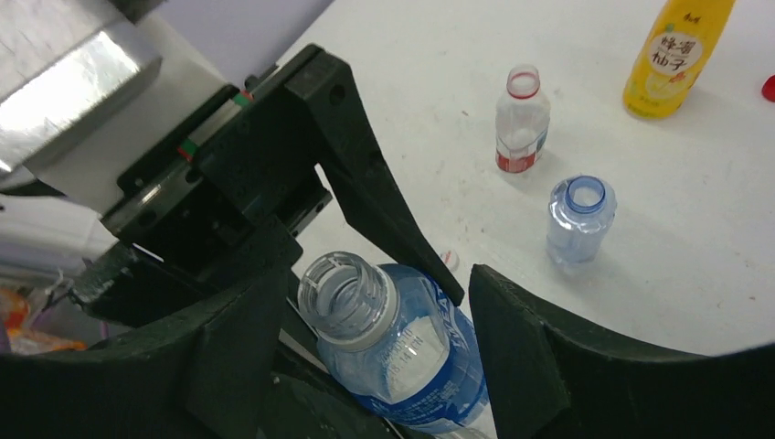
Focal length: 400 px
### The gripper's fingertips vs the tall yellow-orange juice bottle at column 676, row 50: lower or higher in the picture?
lower

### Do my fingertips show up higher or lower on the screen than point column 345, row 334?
higher

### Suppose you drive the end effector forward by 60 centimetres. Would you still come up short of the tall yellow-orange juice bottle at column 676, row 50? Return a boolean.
false

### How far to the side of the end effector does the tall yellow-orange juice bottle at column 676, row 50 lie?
right: 296 millimetres

